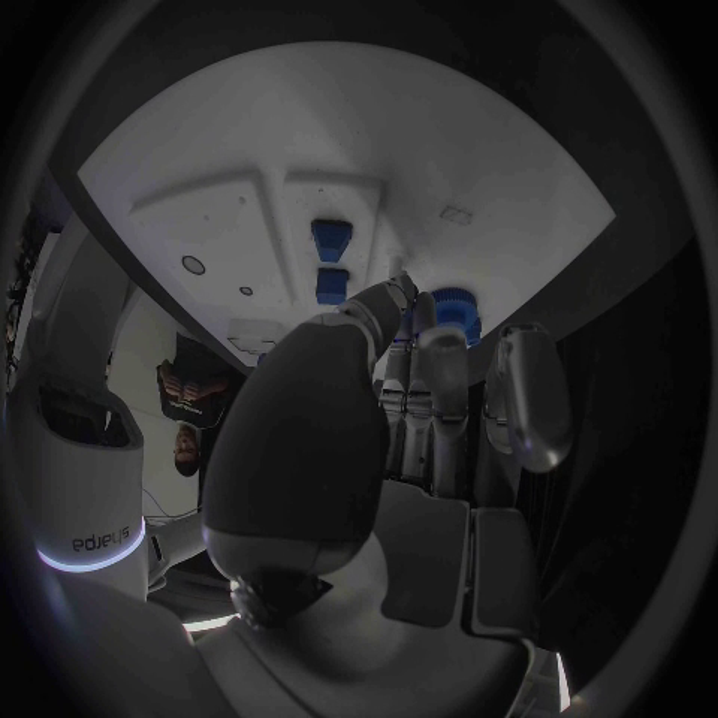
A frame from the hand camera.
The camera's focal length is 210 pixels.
estimated depth of the spot at (374,163) - 8.3cm
estimated depth of the spot at (355,274) - 14.2cm
estimated depth of the spot at (482,180) - 8.0cm
